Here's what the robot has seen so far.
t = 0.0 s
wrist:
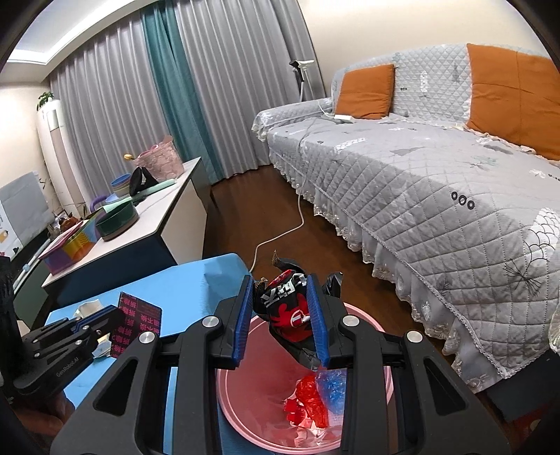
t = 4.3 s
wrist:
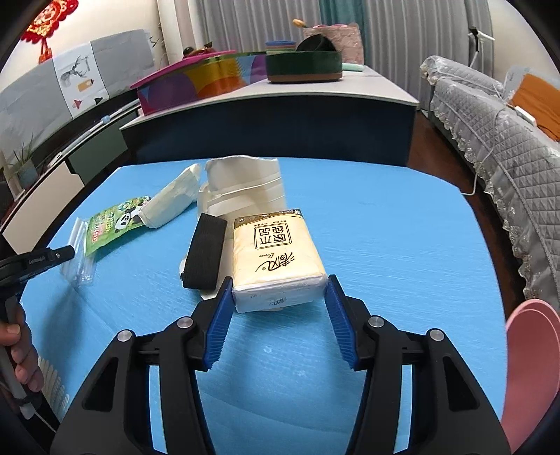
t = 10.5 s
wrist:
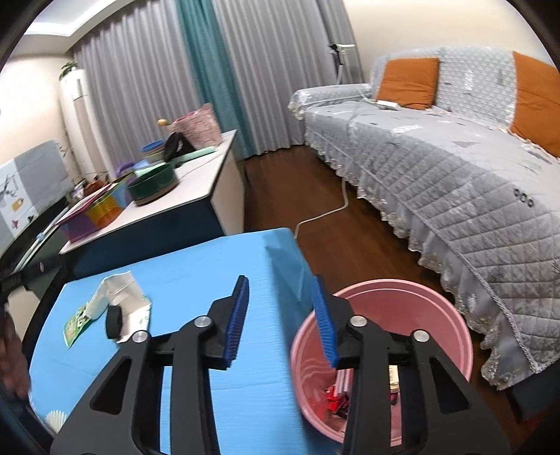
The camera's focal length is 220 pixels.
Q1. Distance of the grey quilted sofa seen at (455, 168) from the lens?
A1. 0.336 m from the camera.

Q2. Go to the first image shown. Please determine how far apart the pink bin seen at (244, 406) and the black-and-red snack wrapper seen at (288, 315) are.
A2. approx 0.273 m

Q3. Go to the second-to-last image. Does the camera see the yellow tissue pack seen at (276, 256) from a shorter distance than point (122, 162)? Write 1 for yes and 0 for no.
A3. 1

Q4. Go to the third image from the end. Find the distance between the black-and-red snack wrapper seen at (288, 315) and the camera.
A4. Looks like 0.115 m.

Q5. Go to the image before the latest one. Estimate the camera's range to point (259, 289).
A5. Estimated at 0.108 m.

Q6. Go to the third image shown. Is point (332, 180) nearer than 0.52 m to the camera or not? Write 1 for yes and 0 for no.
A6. 0

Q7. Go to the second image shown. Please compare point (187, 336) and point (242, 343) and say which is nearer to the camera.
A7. It looks like point (187, 336) is nearer.

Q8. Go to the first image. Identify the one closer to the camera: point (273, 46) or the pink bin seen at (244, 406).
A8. Pretty sure it's the pink bin seen at (244, 406).

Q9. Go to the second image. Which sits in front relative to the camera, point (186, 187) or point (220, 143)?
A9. Point (186, 187), I think.

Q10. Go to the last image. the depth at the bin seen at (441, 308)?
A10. Close to 0.237 m.

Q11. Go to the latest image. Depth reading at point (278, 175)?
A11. 1.563 m, roughly.

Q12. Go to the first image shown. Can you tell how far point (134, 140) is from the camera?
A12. The camera is 1.737 m from point (134, 140).

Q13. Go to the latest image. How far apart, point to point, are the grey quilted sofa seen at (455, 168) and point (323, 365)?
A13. approx 0.487 m

